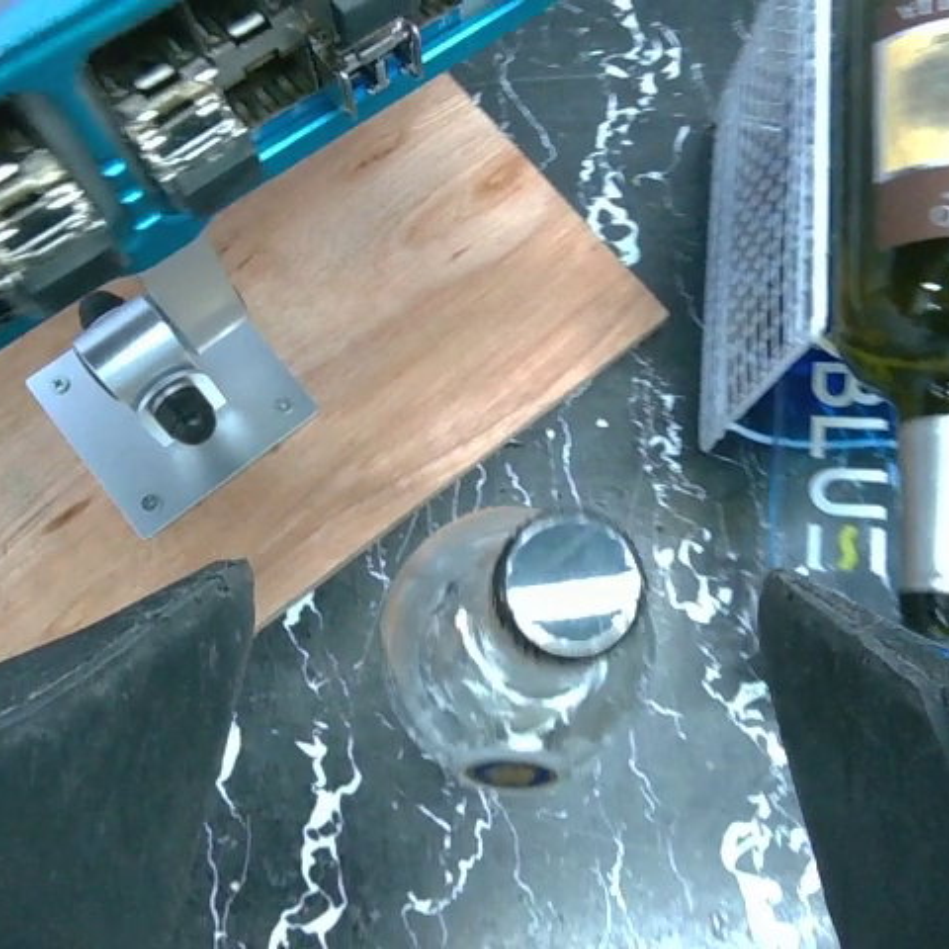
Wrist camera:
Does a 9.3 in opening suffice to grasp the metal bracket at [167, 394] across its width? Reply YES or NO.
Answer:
YES
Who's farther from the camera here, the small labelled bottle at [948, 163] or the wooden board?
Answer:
the wooden board
